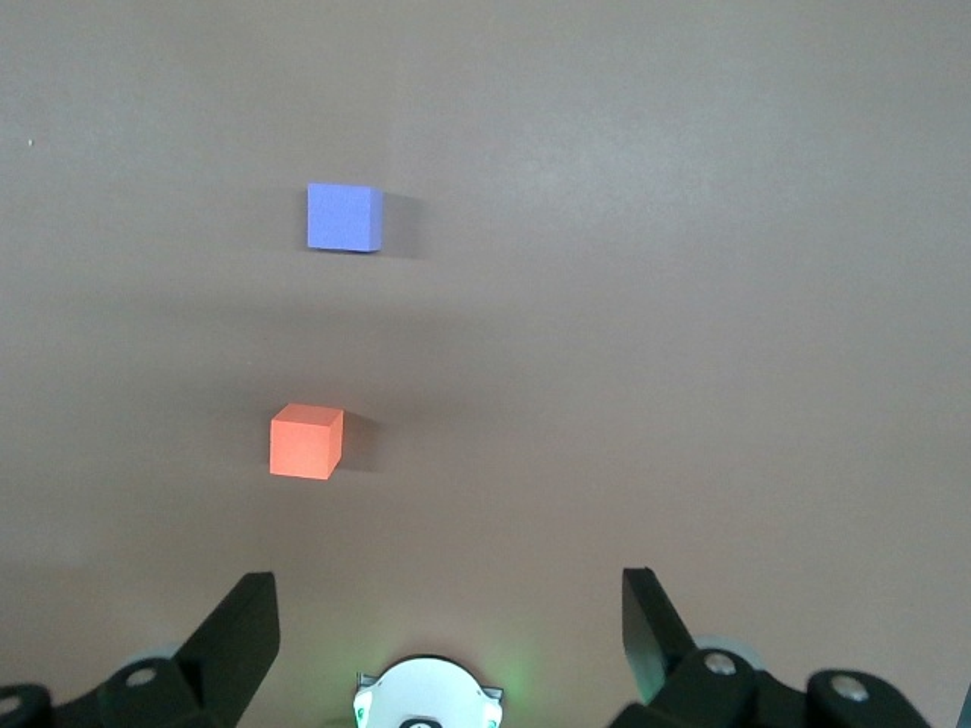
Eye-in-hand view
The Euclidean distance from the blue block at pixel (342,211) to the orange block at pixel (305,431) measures 22.7 cm.
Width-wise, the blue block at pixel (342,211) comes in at 6.9 cm.
